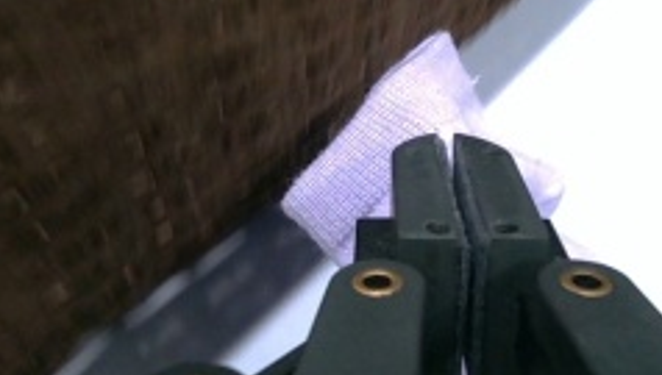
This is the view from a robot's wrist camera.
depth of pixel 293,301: 0.18 meters.
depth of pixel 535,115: 0.22 meters.
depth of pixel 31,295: 0.13 meters.
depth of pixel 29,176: 0.11 meters.
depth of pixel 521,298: 0.08 meters.
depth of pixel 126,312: 0.17 meters.
